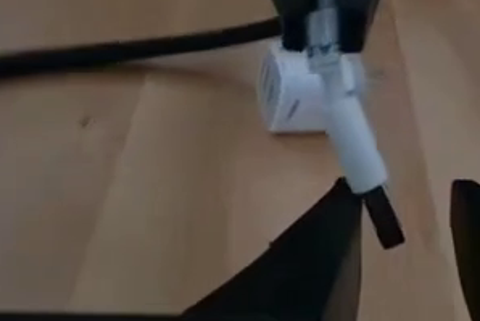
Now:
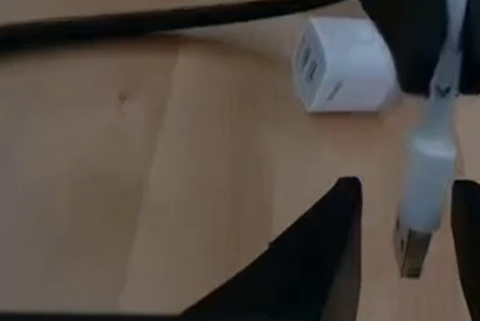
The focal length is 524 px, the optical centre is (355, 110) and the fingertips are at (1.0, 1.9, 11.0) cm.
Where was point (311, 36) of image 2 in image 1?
[270, 61]
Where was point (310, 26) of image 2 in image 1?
[268, 53]
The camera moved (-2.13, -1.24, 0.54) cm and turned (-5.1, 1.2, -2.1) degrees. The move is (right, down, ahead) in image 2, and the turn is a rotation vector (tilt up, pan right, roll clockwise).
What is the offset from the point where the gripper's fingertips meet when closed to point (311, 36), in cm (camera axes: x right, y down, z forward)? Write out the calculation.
Match in image 1: (270, 61)
Lens distortion: small
With the camera's turn undone = (270, 61) rotated by (5.1, -1.2, 2.1) degrees = (260, 10)
Parallax in x = 260 - 311 = -51 px
Pixels from centre = 260 - 355 = -95 px
Depth = (focal length × move right - pixels from centre × move ahead) / parallax = (524 × (-2.13) - (-95) × 0.54) / (-51) = (-1116.12 - (-51.3)) / (-51) = -1064.82 / (-51) = 20.9 cm
Right of the camera = (x - centre x) × depth / focal length = (311 - 355) × 20.9 / 524 = -1.8 cm
Down from the camera = (y - centre y) × depth / focal length = (36 - 110) × 20.9 / 524 = -3.0 cm
Offset = (right, down, depth) - fingertips = (-1.8, -3.0, 20.9) - (1.0, 1.9, 11.0) = (-2.8, -4.9, 9.9) cm
Between the fingers? no
